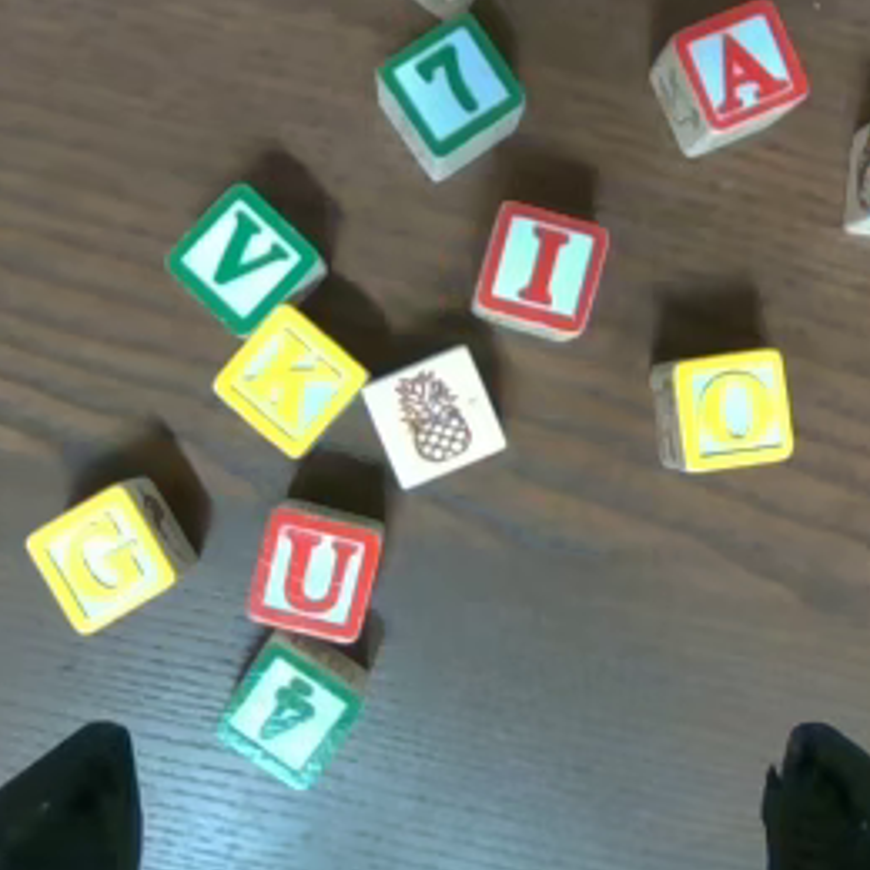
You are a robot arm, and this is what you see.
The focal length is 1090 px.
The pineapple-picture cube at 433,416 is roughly 0.029m across.
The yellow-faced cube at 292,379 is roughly 0.030m across.
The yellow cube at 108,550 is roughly 0.036m across.
